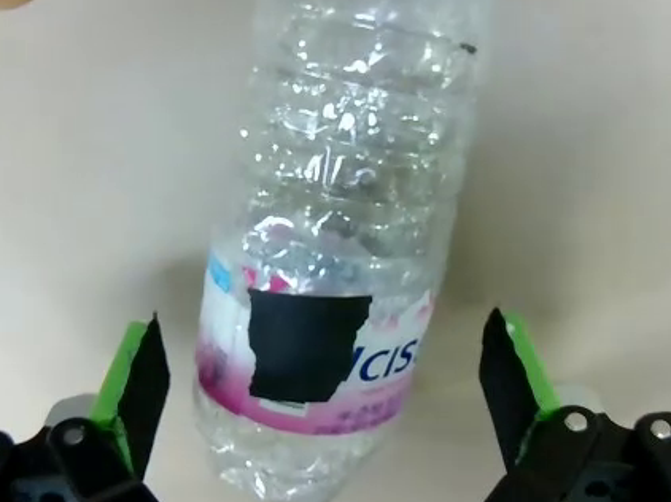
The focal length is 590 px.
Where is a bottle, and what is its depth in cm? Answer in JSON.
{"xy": [331, 242], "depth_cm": 11.0}
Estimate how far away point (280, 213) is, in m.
0.112
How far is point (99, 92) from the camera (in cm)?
16.8
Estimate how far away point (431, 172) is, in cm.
11.1
